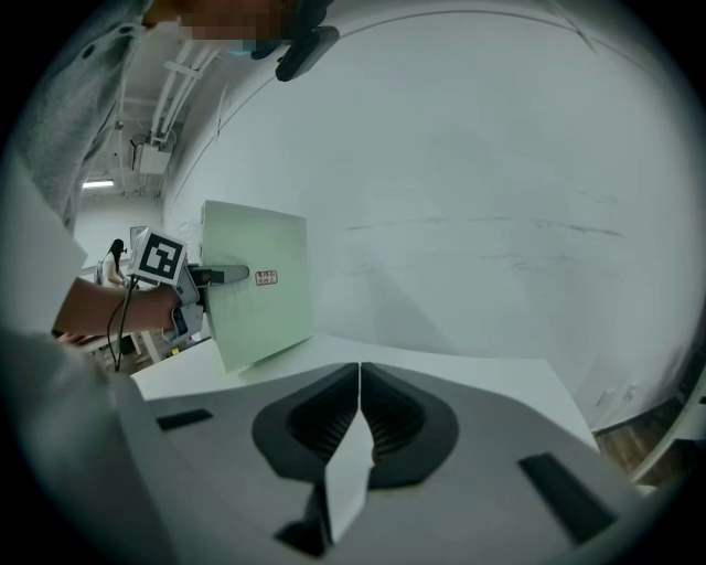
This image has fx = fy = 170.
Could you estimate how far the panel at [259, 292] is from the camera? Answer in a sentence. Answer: I'd estimate 0.321m.
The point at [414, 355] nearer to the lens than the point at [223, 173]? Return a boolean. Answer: True
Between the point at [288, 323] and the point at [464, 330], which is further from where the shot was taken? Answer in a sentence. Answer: It's the point at [464, 330].
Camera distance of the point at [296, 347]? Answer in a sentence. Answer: The point at [296, 347] sits about 0.420m away.
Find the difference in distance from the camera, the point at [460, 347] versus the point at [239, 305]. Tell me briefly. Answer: Around 0.178m deeper.
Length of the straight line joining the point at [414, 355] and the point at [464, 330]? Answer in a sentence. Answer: The distance is about 0.220m.
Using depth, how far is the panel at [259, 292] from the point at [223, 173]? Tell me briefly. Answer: Looks like 1.164m.
